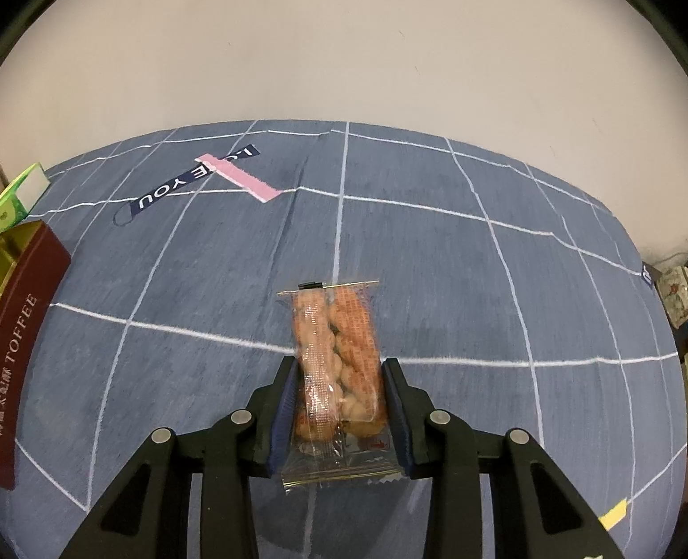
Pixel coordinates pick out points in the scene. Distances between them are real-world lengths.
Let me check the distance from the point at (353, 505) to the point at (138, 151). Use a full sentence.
The distance from the point at (353, 505) to the point at (138, 151) is 43.6 cm.

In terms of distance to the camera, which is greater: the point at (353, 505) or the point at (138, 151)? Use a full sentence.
Checking the point at (353, 505) against the point at (138, 151), the farther from the camera turns out to be the point at (138, 151).

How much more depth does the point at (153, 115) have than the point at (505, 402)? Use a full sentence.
Behind the point at (505, 402), at a greater camera distance, sits the point at (153, 115), by 16.5 cm.

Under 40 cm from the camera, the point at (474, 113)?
Yes

